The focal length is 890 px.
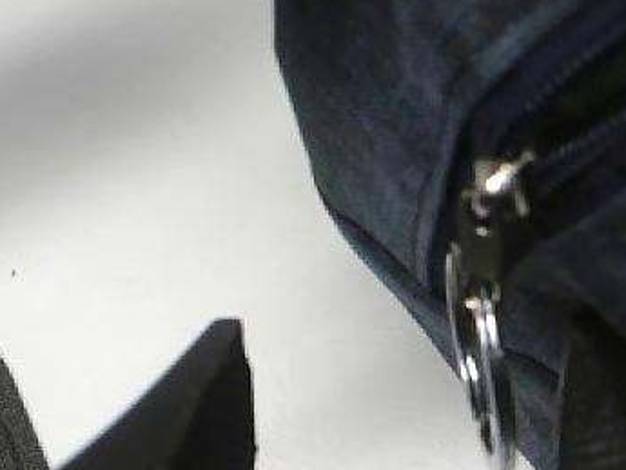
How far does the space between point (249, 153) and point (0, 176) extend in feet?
0.287

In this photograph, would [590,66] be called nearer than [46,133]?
Yes

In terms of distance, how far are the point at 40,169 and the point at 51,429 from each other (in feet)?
0.289

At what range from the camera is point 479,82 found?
0.287 ft

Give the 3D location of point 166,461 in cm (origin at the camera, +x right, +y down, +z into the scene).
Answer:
(-1.3, 2.1, 8.5)

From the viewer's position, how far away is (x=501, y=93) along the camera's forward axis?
0.288 ft

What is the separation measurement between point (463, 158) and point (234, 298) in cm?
17.9

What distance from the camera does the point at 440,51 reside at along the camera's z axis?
0.091 m

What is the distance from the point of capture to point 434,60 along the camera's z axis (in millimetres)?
93

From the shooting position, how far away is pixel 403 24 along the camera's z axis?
0.308 feet

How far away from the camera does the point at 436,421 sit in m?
0.241

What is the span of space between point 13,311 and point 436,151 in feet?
0.716

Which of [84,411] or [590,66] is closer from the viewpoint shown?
[590,66]

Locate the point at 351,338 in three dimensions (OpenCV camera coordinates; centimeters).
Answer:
(1.1, 3.0, 25.7)

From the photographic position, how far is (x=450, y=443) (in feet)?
0.780

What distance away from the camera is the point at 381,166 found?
0.404 feet

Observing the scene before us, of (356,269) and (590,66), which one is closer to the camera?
(590,66)

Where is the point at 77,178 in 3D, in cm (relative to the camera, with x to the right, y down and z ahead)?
(-7.7, -1.9, 30.4)

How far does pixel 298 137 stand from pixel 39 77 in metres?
0.102

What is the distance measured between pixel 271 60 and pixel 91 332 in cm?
10.4

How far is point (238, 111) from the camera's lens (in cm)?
29.7
